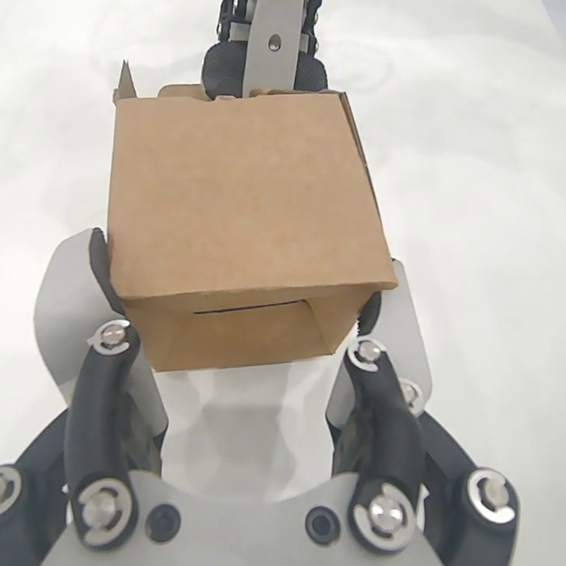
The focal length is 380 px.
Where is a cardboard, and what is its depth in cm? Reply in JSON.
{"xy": [248, 247], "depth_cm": 10.3}
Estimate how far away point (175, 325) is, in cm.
11.6
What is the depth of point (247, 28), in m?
0.165
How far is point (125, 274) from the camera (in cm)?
9.9
